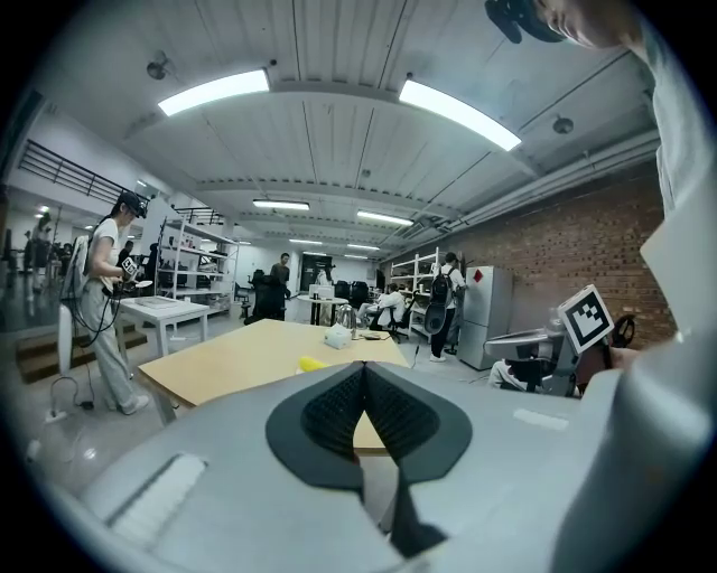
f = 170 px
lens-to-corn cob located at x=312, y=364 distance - 1.9ft
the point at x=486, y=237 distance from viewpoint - 8.7ft
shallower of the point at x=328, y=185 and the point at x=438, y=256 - the point at x=328, y=185
